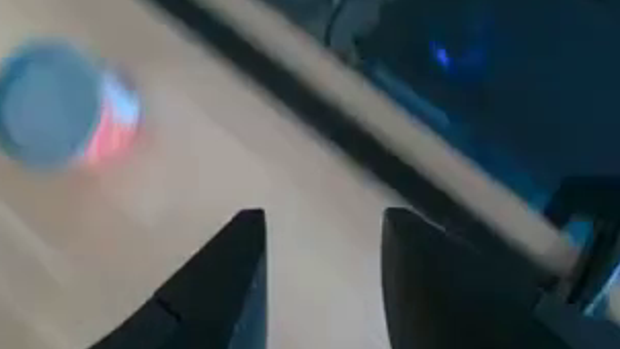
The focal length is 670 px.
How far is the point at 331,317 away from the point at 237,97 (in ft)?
0.432

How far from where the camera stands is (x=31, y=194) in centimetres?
38.4

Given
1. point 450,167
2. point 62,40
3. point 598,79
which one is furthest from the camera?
point 598,79

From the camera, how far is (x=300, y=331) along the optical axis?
36.9 cm

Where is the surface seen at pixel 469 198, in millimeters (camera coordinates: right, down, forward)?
(81, 11, 348)

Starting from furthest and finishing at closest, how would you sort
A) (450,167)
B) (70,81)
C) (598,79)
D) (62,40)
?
(598,79)
(62,40)
(450,167)
(70,81)

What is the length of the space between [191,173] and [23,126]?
0.310 feet

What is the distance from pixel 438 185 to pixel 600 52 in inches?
16.56

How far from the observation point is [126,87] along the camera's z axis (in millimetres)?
367

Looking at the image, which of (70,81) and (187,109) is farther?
(187,109)

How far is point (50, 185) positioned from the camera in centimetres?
38.3

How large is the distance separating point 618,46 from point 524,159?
0.147 meters

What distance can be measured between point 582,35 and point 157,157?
0.492 metres

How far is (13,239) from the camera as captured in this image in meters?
0.386

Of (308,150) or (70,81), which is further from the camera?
(308,150)

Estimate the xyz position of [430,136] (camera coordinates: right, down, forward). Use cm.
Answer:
(6.3, -2.1, 35.6)

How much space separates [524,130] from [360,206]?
1.259 feet

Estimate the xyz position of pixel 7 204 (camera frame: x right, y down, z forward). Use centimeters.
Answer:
(-18.2, 1.8, 38.6)

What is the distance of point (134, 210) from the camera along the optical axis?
0.378 metres

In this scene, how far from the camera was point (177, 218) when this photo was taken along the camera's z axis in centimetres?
37.5

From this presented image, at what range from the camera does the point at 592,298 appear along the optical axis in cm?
31.6

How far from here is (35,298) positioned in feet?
1.262

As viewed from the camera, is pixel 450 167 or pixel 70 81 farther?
pixel 450 167
